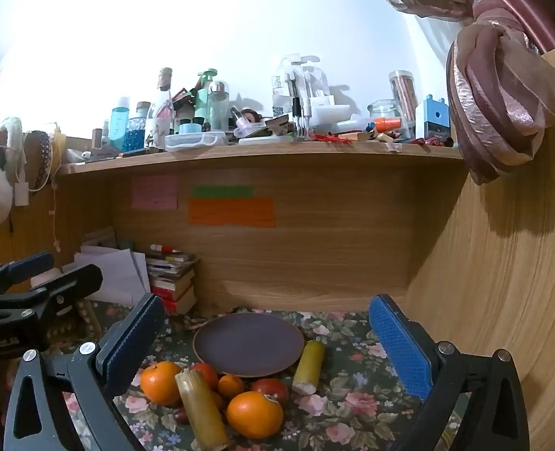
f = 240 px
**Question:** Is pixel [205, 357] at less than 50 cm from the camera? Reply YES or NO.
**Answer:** YES

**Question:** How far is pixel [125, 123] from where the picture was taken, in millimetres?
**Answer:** Roughly 430 mm.

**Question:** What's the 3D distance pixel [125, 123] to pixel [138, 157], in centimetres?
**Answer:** It comes to 22 cm.

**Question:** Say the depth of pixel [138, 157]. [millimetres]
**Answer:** Approximately 310 mm.

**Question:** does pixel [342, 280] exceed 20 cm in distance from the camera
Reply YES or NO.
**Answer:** YES

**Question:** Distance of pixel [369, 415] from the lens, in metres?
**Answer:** Close to 0.22 m.

